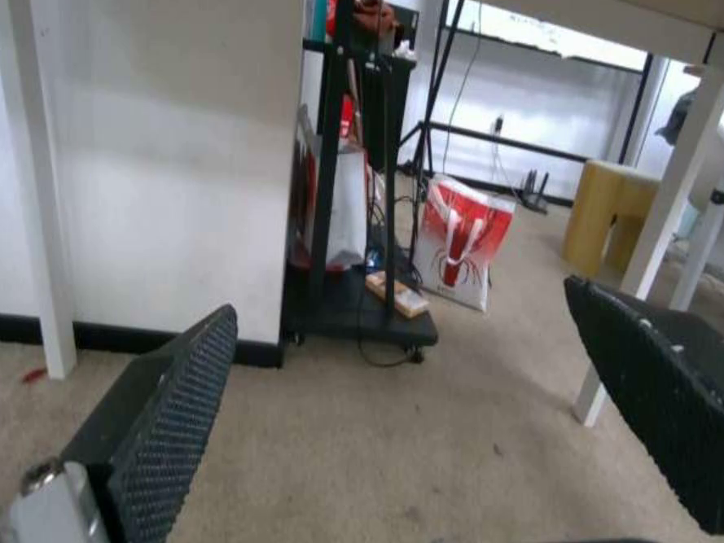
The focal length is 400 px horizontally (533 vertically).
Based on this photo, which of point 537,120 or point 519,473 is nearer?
point 519,473

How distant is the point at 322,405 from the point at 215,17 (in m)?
0.62

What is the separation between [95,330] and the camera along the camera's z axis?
0.86m

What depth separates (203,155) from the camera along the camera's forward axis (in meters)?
0.78

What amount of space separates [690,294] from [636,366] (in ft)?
5.77

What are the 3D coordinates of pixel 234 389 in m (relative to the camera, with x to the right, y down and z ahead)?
(-0.275, 0.193, 0.865)

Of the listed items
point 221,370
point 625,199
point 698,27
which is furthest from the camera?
point 625,199

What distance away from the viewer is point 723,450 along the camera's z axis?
6.6 cm

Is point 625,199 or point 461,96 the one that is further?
point 461,96

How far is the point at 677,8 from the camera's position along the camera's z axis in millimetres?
644

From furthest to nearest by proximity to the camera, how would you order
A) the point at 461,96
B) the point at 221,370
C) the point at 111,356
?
the point at 461,96
the point at 111,356
the point at 221,370

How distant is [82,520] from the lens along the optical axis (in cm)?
5.9

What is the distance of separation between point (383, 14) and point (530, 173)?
8.181 ft

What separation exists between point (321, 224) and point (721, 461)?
0.93 metres

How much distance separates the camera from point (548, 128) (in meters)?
3.03

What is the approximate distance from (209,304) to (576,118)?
3094 mm

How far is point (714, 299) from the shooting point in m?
2.01

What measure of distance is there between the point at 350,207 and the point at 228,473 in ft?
1.94

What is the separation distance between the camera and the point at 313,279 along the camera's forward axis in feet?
3.33

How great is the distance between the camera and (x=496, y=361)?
1.17 m

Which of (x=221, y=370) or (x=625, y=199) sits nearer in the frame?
(x=221, y=370)

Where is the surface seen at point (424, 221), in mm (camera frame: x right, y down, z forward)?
(223, -130, 1395)

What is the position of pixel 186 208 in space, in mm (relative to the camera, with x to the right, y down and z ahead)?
(-355, -97, 809)
